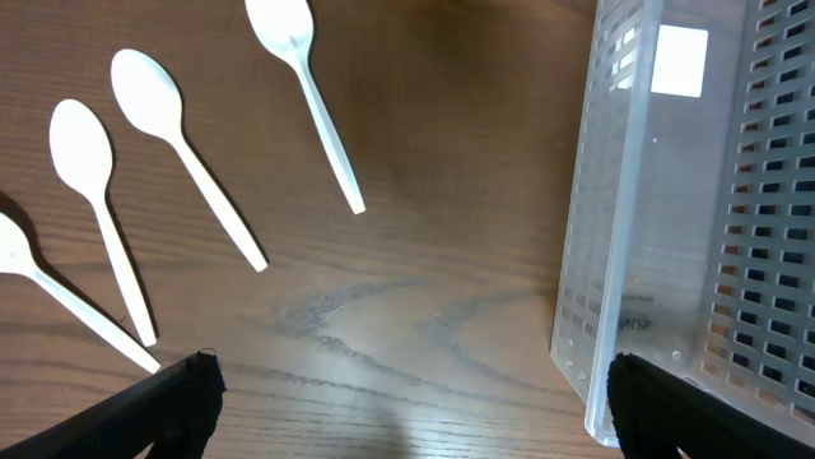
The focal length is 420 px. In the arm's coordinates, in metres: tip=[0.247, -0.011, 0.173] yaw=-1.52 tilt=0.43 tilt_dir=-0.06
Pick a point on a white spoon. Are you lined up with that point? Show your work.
White spoon: at (18, 263)
Where the gripper would land: (394, 272)
Error right in the picture ≈ -0.245 m
Error up in the picture ≈ 0.005 m
Picture right, in the arm's axes = (cos(yaw), sin(yaw)) = (cos(-1.52), sin(-1.52)) = (0.051, -0.999)
Picture up, in the arm's axes = (-sin(yaw), cos(yaw)) = (0.999, 0.051)
Move = error right × picture right + error up × picture up = -0.245 × (0.051, -0.999) + 0.005 × (0.999, 0.051) = (-0.007, 0.245) m
Goal = tip + move = (0.247, -0.011) + (-0.007, 0.245) = (0.240, 0.234) m
Distance to move = √((-0.007)² + 0.245²) = 0.245 m
Lined up (within 0.02 m)? 0.245 ≥ 0.02, so no
